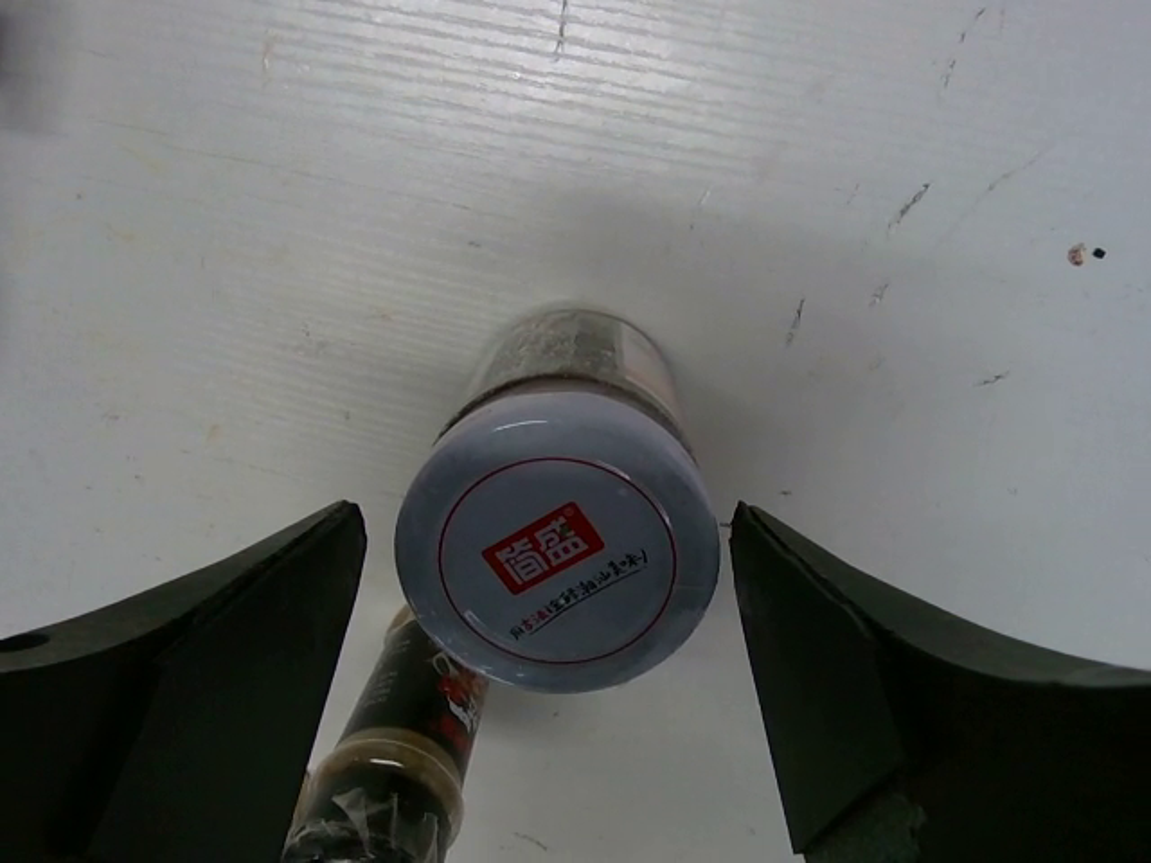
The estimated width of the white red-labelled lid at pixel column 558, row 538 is 0.06 m.
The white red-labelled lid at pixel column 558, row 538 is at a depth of 0.13 m.
